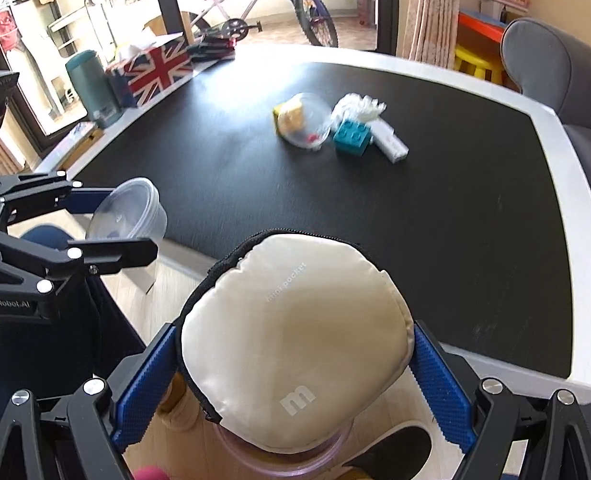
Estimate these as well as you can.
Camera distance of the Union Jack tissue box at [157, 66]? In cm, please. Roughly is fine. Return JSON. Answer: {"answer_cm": 45}
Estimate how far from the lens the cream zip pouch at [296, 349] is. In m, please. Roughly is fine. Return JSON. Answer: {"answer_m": 0.10}
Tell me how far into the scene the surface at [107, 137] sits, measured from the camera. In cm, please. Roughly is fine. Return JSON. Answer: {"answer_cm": 41}
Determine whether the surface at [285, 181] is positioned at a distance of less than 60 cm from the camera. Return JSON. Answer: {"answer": true}
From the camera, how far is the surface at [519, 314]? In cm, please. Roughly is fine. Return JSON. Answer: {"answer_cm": 18}
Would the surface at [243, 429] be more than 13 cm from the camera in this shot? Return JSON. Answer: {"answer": false}
